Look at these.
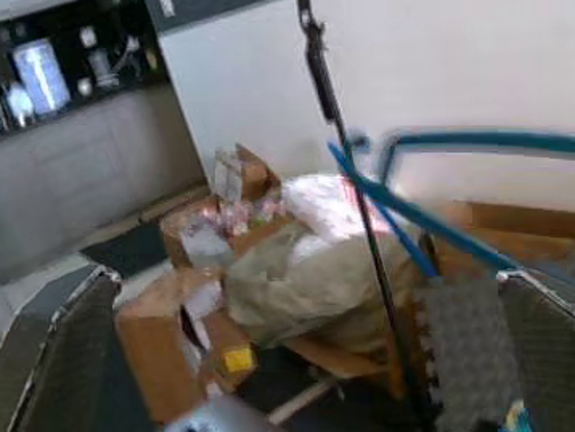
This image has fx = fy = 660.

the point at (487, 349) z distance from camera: 1.278 m
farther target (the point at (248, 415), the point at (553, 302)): the point at (248, 415)
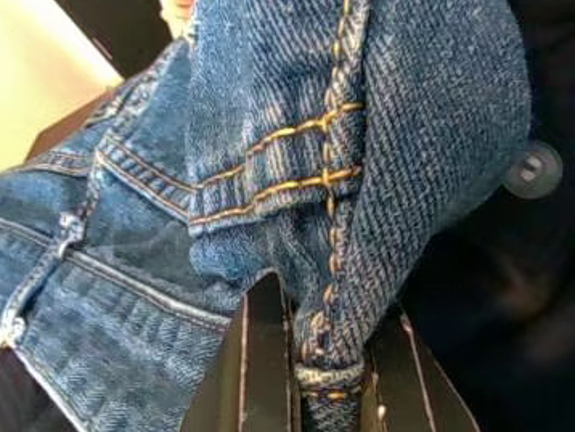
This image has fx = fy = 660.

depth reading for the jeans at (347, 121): 0.082 m
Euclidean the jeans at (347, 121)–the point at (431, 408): 0.036 m
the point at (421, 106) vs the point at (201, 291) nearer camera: the point at (421, 106)
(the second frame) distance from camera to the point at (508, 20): 0.082 m
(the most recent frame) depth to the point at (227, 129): 0.103 m
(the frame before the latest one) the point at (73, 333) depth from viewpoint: 0.088 m
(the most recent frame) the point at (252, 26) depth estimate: 0.090 m
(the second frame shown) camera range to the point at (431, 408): 0.073 m
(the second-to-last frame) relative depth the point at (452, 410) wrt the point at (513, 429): 0.631 m
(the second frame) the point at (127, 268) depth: 0.154 m
